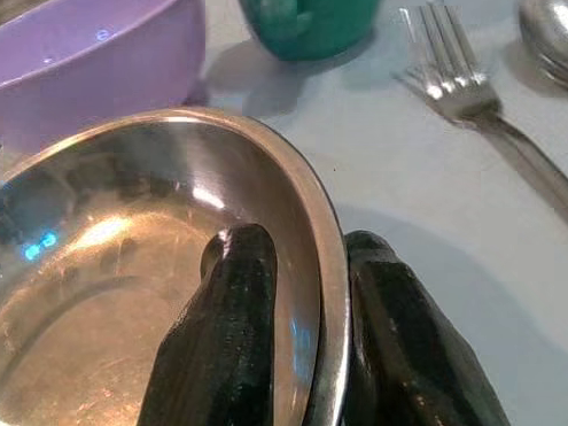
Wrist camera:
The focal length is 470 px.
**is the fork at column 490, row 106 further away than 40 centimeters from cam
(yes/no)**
No

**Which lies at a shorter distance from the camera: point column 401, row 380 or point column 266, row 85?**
Point column 401, row 380

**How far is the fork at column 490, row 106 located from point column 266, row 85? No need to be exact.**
About 11 centimeters

